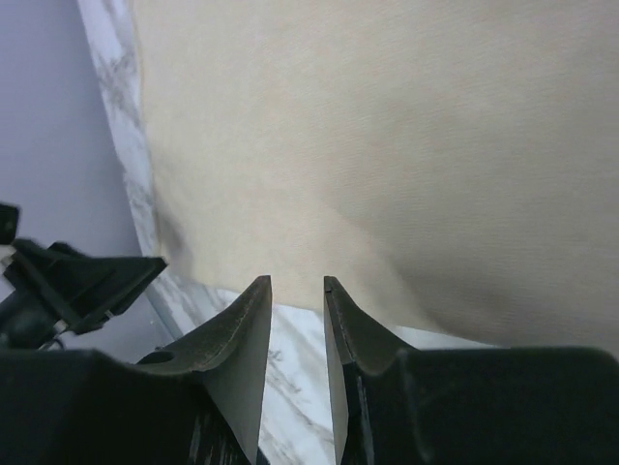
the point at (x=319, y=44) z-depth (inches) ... 6.0
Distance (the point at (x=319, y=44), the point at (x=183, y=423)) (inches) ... 5.7
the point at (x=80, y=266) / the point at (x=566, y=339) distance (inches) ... 14.9
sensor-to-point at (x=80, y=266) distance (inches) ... 13.9
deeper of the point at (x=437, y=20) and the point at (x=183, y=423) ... point at (x=437, y=20)
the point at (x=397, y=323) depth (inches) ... 6.8
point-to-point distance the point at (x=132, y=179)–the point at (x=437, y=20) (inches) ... 19.8
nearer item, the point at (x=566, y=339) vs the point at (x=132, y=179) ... point at (x=566, y=339)
